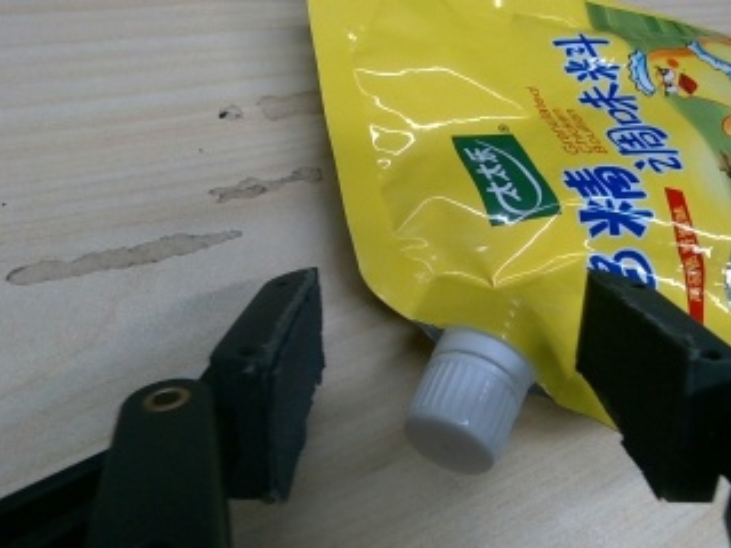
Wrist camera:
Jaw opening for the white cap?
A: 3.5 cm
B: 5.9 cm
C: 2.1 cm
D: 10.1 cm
C
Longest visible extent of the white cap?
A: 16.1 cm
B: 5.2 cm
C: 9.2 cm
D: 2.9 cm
D
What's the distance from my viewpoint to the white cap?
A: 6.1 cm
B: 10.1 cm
B
